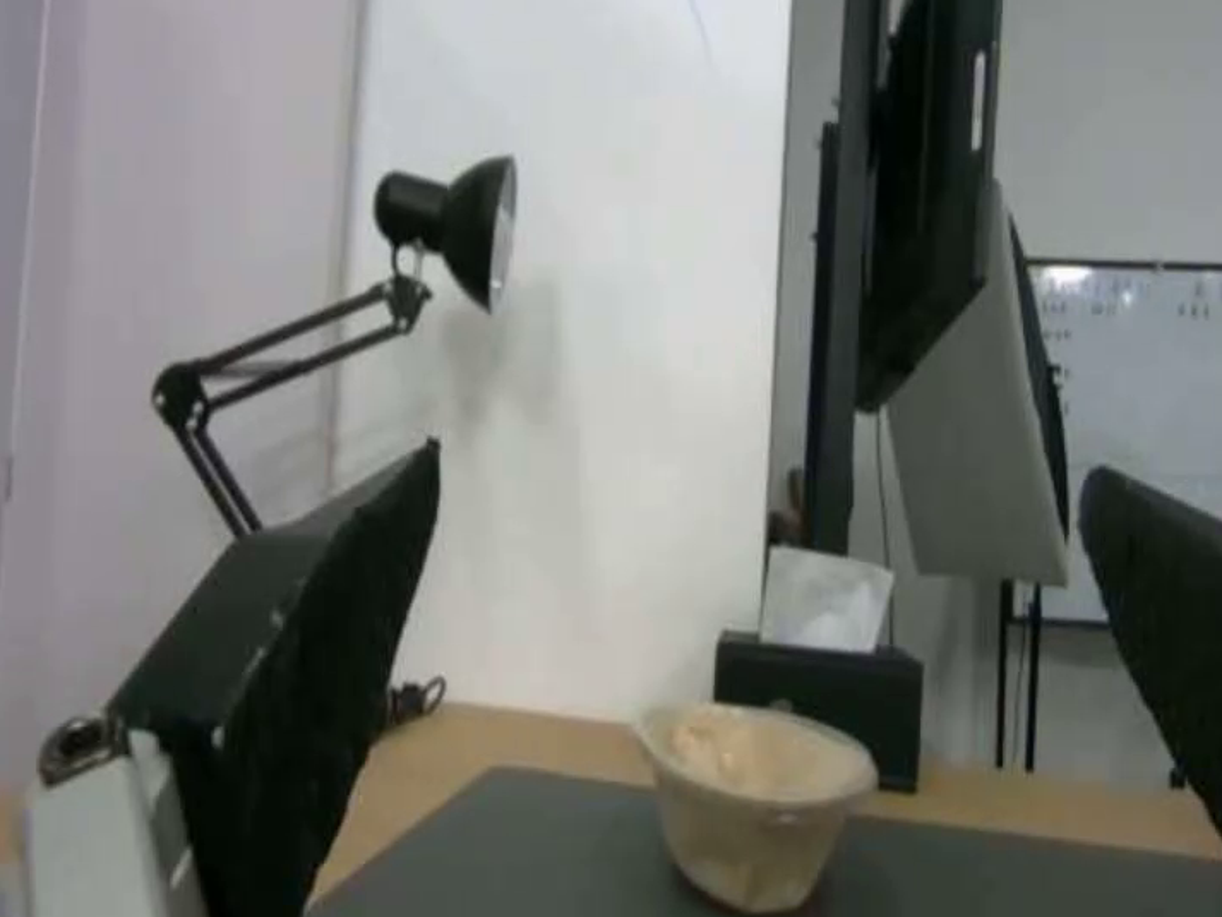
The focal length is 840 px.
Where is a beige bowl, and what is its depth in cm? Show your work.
Pixel: (730, 833)
Edge pixels: (637, 731), (832, 848)
Span in pixels = sqrt((832 - 637)^2 + (848 - 731)^2) = 227 px
Real span ≈ 14.2 cm
Depth = focal length * real span / span in pixels = 840 * 14.2 / 227 = 52.5 cm
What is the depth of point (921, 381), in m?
2.063
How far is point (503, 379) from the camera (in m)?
1.008
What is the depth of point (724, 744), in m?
0.636
